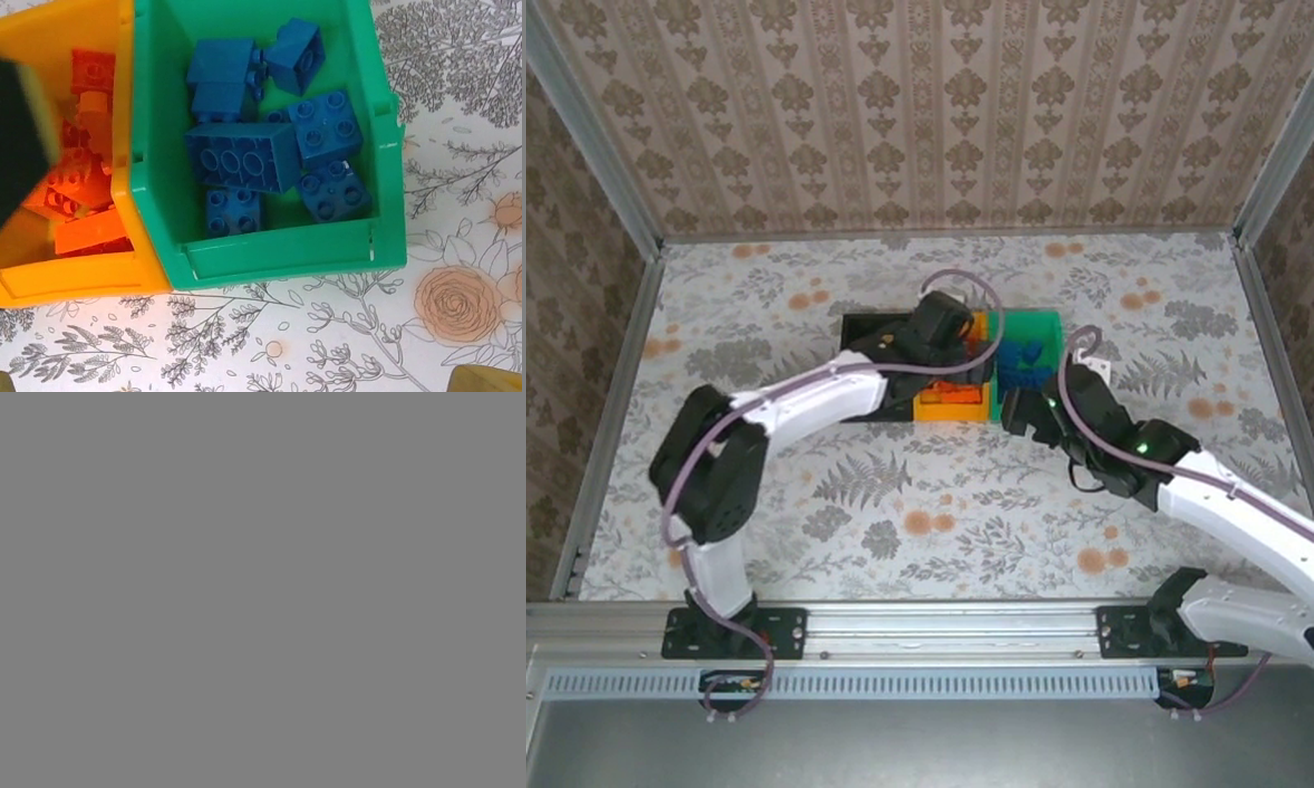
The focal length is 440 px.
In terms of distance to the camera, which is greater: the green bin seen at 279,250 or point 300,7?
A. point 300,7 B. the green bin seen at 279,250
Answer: A.
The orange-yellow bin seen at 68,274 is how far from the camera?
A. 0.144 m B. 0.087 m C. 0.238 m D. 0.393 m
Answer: C.
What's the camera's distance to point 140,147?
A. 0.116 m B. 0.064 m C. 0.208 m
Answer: C.
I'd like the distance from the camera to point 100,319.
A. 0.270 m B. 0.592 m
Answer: A.
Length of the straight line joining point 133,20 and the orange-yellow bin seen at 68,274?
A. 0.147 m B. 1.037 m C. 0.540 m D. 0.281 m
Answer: A.
